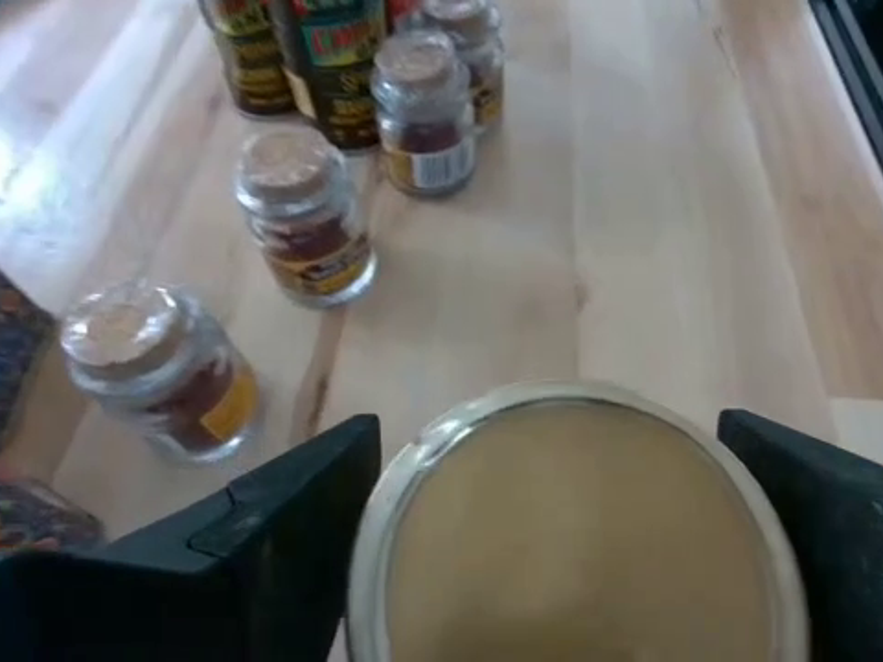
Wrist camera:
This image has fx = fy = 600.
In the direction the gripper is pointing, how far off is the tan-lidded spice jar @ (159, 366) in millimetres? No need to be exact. That'd be 52 mm.
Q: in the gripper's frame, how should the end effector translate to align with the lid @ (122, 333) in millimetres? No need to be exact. 109 mm to the left and 1 mm up, roughly.
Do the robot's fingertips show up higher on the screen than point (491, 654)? Yes.
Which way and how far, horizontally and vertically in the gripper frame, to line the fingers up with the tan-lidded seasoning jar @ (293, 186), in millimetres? Aligning the claw with the tan-lidded seasoning jar @ (293, 186) in the gripper's frame takes 74 mm to the left and 35 mm up.
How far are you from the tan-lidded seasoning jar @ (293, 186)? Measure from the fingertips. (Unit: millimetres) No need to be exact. I'd put it at 130 mm.
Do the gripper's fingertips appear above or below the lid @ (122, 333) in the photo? In the photo, the gripper's fingertips are below the lid @ (122, 333).
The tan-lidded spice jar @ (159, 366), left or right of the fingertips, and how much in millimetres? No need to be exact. Maybe 100 mm to the left.
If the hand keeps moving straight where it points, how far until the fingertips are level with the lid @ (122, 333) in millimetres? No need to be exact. About 54 mm, forward only.
